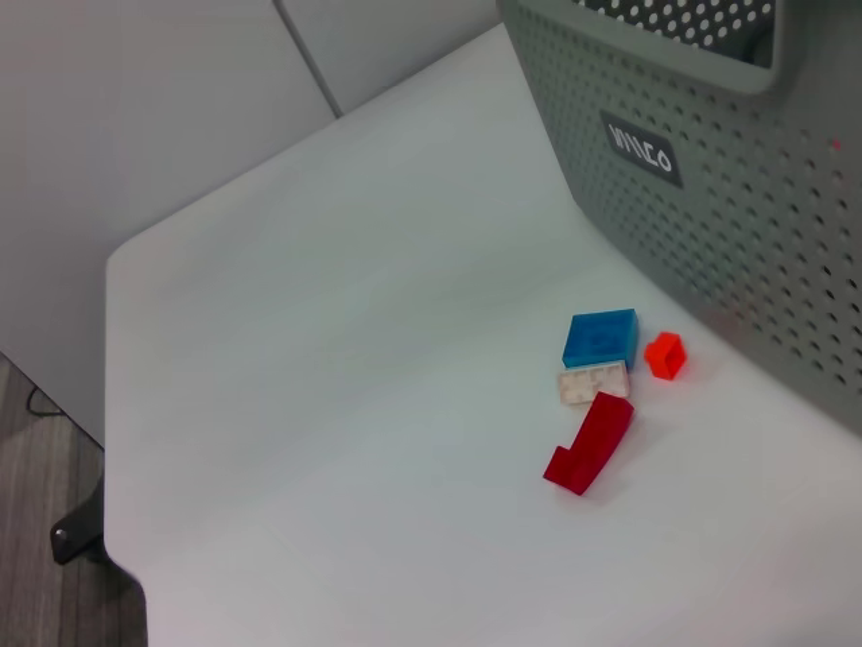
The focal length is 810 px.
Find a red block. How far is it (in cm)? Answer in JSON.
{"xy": [573, 468], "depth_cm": 35.0}
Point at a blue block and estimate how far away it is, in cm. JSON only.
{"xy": [602, 337], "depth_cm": 39.6}
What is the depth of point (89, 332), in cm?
75.7
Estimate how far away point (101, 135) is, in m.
0.670
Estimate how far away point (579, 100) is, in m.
0.364
